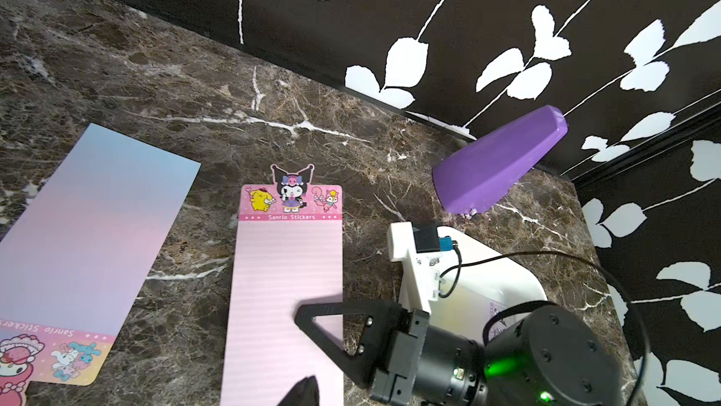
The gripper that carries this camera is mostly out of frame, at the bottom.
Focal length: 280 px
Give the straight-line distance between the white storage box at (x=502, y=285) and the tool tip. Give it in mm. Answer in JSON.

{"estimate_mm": 399}

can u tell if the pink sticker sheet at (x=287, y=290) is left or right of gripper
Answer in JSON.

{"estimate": "left"}

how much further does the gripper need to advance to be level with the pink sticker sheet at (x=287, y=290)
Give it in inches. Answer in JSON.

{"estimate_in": 6.6}

